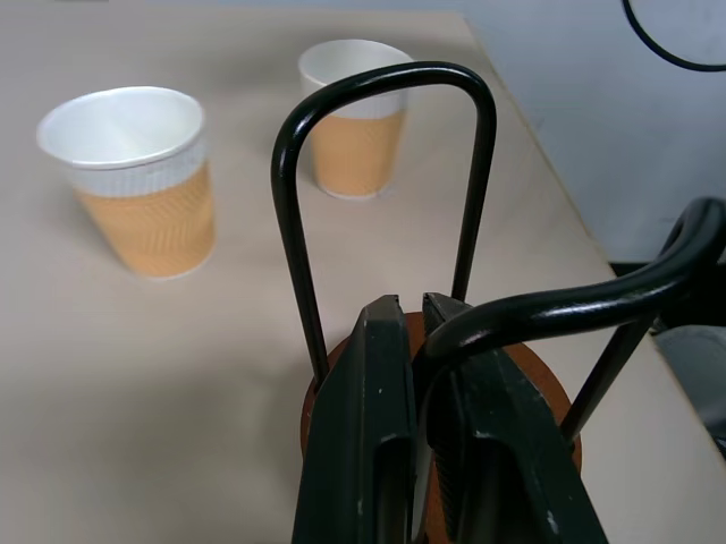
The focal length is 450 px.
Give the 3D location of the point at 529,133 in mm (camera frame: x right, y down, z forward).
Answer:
(147, -125, 394)

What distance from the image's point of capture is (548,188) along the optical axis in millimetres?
340

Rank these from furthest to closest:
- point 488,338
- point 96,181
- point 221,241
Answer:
point 221,241 → point 96,181 → point 488,338

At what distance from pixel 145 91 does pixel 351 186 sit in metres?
0.135

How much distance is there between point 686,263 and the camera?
6.0cm

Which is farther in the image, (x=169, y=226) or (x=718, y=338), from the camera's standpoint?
(x=718, y=338)

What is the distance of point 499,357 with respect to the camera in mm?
71

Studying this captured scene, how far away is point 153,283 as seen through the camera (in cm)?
25.4

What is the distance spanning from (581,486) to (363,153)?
0.253 metres

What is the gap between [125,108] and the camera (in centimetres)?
23.8

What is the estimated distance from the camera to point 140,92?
238mm

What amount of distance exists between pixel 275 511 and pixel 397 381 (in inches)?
5.69

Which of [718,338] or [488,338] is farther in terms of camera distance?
[718,338]

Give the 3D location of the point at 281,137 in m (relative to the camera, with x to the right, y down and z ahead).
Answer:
(-0.016, -0.026, 0.085)

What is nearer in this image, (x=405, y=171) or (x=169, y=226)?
(x=169, y=226)

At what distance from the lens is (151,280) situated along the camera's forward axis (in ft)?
0.837

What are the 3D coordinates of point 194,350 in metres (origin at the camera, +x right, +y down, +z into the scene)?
(-0.086, 0.039, 0.226)

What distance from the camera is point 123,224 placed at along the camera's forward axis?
218mm

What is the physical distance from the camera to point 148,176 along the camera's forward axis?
0.201 metres

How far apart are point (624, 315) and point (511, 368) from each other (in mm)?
19

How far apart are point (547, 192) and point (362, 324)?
30.1 cm

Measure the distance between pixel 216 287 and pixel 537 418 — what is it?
221 millimetres

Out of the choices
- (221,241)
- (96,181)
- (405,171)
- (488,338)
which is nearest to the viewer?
(488,338)
